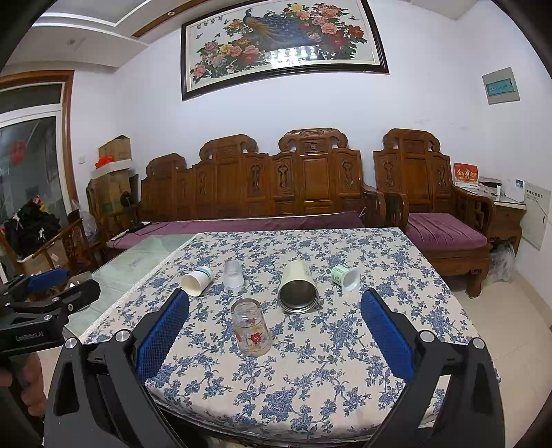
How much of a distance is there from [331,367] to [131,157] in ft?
8.49

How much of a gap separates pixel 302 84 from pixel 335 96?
0.28 m

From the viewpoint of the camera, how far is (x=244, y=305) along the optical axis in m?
0.36

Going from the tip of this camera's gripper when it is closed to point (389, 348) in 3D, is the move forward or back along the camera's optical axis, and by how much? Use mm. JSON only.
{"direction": "back", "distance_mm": 55}

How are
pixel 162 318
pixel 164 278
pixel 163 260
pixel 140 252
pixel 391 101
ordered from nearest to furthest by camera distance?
pixel 162 318 → pixel 164 278 → pixel 163 260 → pixel 140 252 → pixel 391 101

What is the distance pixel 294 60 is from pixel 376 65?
66.5 cm

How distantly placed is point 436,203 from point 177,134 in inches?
92.06

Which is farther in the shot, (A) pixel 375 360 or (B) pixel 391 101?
(B) pixel 391 101

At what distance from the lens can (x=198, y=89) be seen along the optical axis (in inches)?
59.66

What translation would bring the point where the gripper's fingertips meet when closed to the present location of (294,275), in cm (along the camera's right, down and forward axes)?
(4.2, 5.8, 33.1)

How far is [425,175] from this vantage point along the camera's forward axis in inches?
51.18

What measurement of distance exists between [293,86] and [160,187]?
5.050 ft

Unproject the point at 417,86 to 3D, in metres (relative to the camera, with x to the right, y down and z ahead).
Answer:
(1.173, -1.202, 1.129)

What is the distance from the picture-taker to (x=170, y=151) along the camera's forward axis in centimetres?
178.8

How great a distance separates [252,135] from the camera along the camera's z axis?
1.59m

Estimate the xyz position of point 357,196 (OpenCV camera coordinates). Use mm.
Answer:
(602, -260, 1458)

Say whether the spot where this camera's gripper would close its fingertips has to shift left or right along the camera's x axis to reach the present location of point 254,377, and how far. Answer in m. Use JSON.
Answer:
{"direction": "left", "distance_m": 0.037}

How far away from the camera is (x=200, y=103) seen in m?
1.57

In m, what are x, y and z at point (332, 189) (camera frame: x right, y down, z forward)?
(0.424, -0.318, 1.504)

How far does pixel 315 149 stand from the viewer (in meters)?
1.49

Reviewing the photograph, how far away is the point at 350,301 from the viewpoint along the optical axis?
472mm

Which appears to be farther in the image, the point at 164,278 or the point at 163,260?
the point at 163,260

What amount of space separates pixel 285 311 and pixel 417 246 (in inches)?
32.13

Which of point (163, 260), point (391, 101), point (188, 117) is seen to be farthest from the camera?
point (188, 117)

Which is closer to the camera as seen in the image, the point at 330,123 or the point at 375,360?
the point at 375,360

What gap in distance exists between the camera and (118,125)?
1816mm

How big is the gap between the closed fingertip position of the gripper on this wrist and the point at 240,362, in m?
0.30
